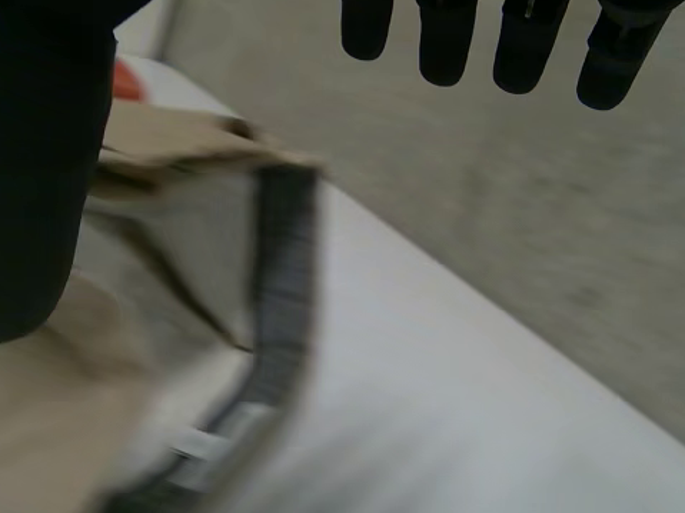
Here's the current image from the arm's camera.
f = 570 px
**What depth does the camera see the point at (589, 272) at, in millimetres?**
about 629 mm

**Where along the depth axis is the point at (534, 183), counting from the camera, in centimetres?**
about 65.3 cm

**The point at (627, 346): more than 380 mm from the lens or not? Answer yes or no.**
yes

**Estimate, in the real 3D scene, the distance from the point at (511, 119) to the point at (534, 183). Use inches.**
about 3.1 in

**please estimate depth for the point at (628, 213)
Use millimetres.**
about 600 mm

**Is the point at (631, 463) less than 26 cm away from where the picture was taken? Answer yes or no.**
no

